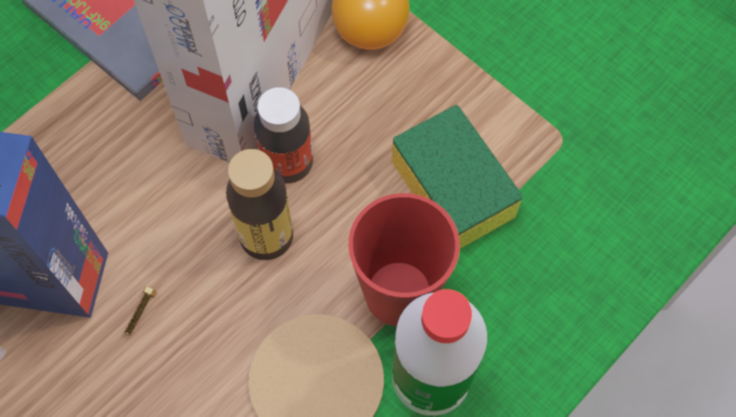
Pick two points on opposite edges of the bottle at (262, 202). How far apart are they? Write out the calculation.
Real size ≈ 4.0 cm
Opposite edges: (231, 212), (286, 196)
Size in the image = √((286 − 231)² + (212 − 196)²) = 57 px
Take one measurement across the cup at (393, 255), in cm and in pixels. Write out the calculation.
Real size ≈ 7.7 cm
Opposite edges: (359, 284), (446, 212)
Size in the image = √((446 − 359)² + (284 − 212)²) = 113 px
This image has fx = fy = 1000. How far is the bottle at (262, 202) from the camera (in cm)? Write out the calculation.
Depth = focal length × real size ÷ size in the image = 1000 × 4.0 ÷ 57 = 70.2 cm
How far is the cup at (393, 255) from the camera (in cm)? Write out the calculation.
Depth = focal length × real size ÷ size in the image = 1000 × 7.7 ÷ 113 = 68.1 cm
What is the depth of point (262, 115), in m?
0.72
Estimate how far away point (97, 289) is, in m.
0.76
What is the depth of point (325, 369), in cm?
73.8
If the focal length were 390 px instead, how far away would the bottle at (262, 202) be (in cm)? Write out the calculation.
Depth = focal length × real size ÷ size in the image = 390 × 4.0 ÷ 57 = 27.4 cm
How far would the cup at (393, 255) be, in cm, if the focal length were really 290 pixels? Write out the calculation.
Depth = focal length × real size ÷ size in the image = 290 × 7.7 ÷ 113 = 19.8 cm
